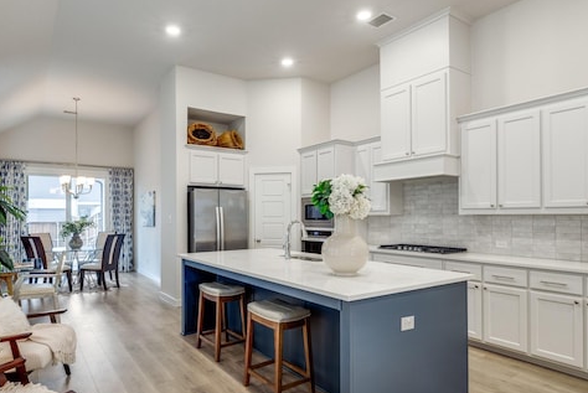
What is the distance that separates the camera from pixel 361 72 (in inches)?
230

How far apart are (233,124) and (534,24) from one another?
418 centimetres

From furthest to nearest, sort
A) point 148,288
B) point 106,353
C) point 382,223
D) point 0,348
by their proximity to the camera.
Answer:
point 148,288 > point 382,223 > point 106,353 > point 0,348

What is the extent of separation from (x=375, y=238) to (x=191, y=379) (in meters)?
3.31

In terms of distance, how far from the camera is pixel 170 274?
5494mm

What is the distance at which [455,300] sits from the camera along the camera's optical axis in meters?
2.54

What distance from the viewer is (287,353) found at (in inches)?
121

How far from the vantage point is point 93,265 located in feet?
21.3

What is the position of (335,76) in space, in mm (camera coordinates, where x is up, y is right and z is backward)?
(1871, 635, -6040)

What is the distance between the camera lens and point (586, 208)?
10.6 ft

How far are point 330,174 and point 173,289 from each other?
2866 millimetres

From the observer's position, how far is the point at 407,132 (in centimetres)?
443

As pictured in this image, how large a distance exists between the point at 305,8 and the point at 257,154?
8.05 feet

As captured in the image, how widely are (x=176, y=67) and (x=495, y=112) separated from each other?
4.12m

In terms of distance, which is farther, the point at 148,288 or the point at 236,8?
the point at 148,288

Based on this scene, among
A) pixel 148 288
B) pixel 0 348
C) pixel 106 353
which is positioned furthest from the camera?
pixel 148 288

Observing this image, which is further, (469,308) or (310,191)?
(310,191)

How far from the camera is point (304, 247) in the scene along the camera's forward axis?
5.74 meters

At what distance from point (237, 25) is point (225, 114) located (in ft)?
5.70

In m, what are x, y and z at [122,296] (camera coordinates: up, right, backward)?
(-1.66, -2.84, -5.91)

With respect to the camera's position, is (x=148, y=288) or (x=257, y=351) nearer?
(x=257, y=351)

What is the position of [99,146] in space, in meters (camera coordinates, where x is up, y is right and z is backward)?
(1.14, -4.50, -8.46)

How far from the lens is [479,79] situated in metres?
4.34
